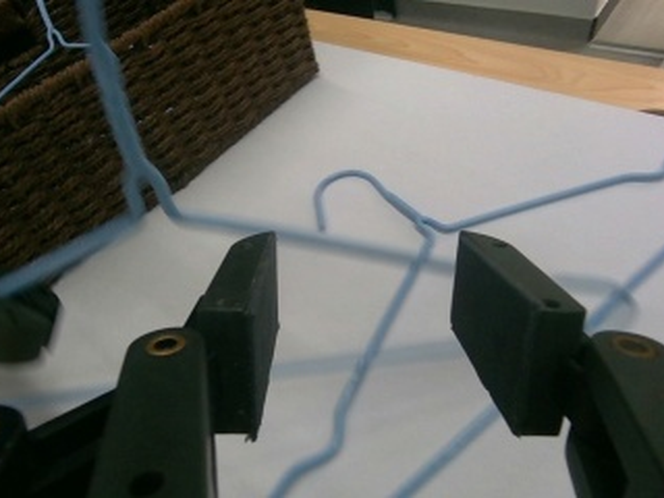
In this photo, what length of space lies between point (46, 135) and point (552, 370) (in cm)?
31.6

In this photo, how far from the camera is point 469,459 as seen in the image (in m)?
0.212

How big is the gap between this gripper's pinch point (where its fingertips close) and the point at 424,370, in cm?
14.9

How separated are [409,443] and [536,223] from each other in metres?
0.162

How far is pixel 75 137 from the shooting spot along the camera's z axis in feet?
0.976

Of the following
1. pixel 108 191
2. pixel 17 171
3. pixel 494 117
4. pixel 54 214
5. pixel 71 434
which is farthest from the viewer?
pixel 494 117

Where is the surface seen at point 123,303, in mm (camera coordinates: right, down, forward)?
(-143, 38, 306)

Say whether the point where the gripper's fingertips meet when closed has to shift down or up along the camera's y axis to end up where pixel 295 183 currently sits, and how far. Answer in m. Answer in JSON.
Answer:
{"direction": "up", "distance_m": 0.058}

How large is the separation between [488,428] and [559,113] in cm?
25.7

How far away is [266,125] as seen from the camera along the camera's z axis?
0.409 metres

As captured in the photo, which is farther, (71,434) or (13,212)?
(13,212)

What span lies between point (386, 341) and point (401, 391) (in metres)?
0.030

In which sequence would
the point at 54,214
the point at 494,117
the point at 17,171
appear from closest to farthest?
the point at 17,171 < the point at 54,214 < the point at 494,117

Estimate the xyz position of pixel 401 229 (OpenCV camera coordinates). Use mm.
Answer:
(47, -13, 308)

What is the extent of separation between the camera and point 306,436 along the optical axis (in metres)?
0.231

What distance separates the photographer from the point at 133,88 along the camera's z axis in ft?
1.028

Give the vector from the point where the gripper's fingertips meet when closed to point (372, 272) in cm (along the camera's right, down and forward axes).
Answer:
(1.9, 0.9, 17.6)

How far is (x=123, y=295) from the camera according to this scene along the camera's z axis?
31.1 cm

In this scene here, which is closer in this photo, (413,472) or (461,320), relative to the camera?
(461,320)

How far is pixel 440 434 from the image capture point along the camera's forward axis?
0.221 meters

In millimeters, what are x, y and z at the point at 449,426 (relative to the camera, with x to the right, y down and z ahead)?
(58, 88, 223)

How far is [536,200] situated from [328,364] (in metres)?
0.176

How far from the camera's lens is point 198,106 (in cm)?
35.7

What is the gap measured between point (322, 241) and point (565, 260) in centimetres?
15.2

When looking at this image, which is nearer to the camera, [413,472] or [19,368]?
[413,472]

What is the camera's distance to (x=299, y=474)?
220 millimetres

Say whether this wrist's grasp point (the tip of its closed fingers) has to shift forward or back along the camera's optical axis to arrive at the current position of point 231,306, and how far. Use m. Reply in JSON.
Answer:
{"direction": "back", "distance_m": 0.039}
